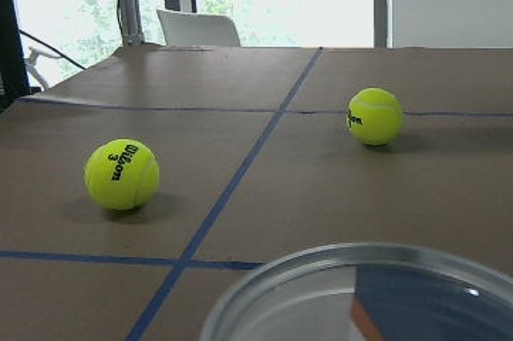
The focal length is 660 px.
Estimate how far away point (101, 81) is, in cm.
108.8
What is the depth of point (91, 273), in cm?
54.0
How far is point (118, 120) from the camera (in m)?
0.901
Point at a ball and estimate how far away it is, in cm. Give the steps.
Pixel: (121, 169)
Endpoints: (84, 174), (158, 174)
Apparent size = 158 − 84 = 74 px
True size ≈ 6.8 cm
Depth = focal length × true size ÷ apparent size = 660 × 6.8 ÷ 74 = 60.6 cm
